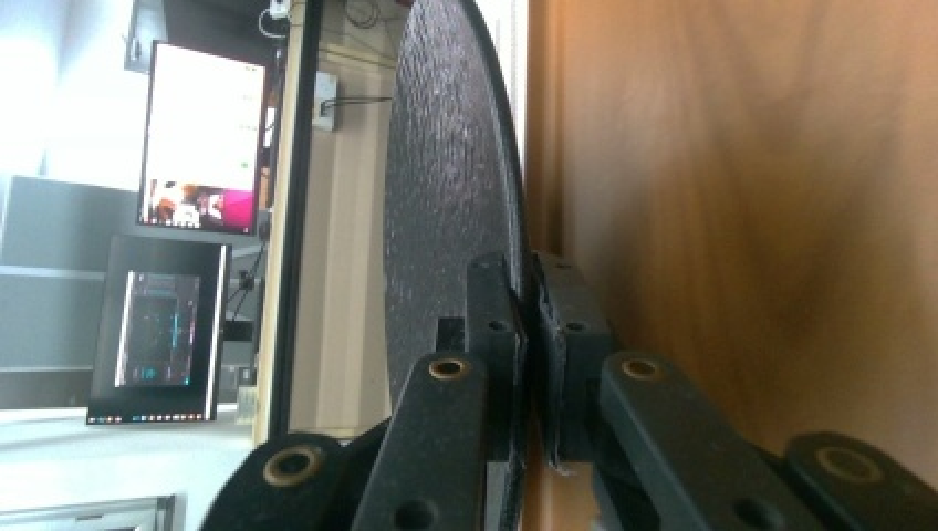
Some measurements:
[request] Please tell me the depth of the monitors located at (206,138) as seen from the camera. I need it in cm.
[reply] Roughly 161.2 cm from the viewpoint.
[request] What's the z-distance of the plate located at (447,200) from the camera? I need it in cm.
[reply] I'd estimate 19.0 cm.
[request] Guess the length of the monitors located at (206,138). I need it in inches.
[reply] 23.5 in.
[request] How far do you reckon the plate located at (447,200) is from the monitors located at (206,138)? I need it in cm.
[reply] I'd say 172.1 cm.
